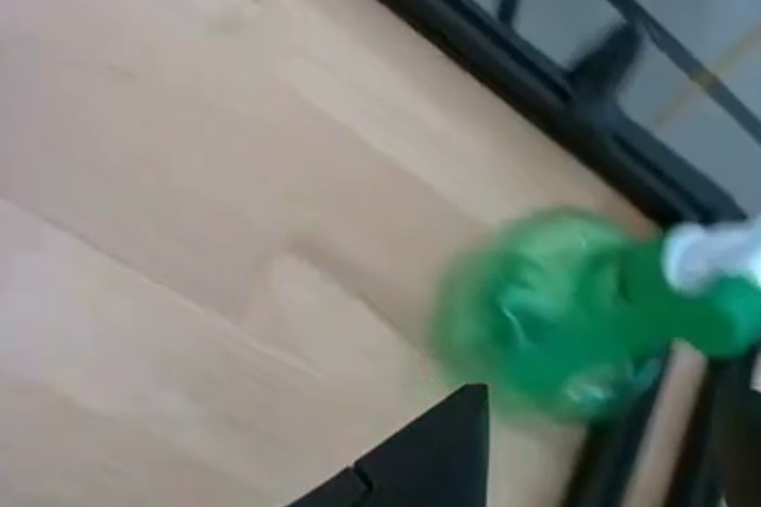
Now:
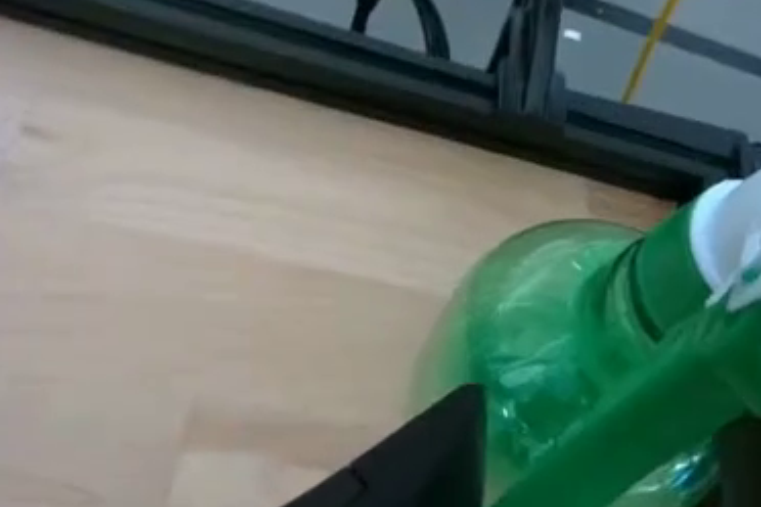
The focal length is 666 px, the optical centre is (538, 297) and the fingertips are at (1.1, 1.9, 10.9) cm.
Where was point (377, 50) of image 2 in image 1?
[505, 36]
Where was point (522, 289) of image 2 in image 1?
[544, 246]
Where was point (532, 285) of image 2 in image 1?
[551, 246]
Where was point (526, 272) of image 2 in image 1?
[548, 236]
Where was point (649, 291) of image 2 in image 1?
[630, 278]
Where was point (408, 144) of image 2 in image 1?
[493, 106]
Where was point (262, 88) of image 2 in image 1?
[412, 28]
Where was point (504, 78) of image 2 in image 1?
[579, 92]
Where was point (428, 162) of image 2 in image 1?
[503, 126]
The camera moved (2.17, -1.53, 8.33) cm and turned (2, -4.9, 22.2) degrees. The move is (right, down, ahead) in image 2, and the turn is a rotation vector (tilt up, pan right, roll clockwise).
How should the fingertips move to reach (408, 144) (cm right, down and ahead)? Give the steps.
Match in image 1: (493, 106)
Lens distortion: small
Corrected for the turn = (493, 106) rotated by (-2, 4.9, -22.2) degrees = (485, 151)
Disparity in x = 485 - 408 = 77 px
Pixels from centre = 485 - 538 = -53 px
Depth = (focal length · move right - pixels from centre · move ahead) / disparity = (666 · 2.17 - (-53) · 8.33) / 77 = (1445.22 - (-441.49)) / 77 = 1886.71 / 77 = 24.5 cm
Right of the camera = (x - centre x) · depth / focal length = (408 - 538) · 24.5 / 666 = -4.8 cm
Down from the camera = (y - centre y) · depth / focal length = (144 - 297) · 24.5 / 666 = -5.6 cm
From the fingertips = (right, down, depth) - fingertips = (-4.8, -5.6, 24.5) - (1.1, 1.9, 10.9) = (-5.9, -7.5, 13.6) cm
Between the fingers? no
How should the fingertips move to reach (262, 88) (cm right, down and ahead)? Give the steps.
Match in image 1: (412, 28)
Lens distortion: small
Corrected for the turn = (412, 28) rotated by (-2, 4.9, -22.2) degrees = (385, 113)
Disparity in x = 385 - 262 = 123 px
Pixels from centre = 385 - 538 = -153 px
Depth = (focal length · move right - pixels from centre · move ahead) / disparity = (666 · 2.17 - (-153) · 8.33) / 123 = (1445.22 - (-1274.49)) / 123 = 2719.71 / 123 = 22.1 cm
Right of the camera = (x - centre x) · depth / focal length = (262 - 538) · 22.1 / 666 = -9.2 cm
Down from the camera = (y - centre y) · depth / focal length = (88 - 297) · 22.1 / 666 = -6.9 cm
From the fingertips = (right, down, depth) - fingertips = (-9.2, -6.9, 22.1) - (1.1, 1.9, 10.9) = (-10.3, -8.8, 11.2) cm
Between the fingers? no
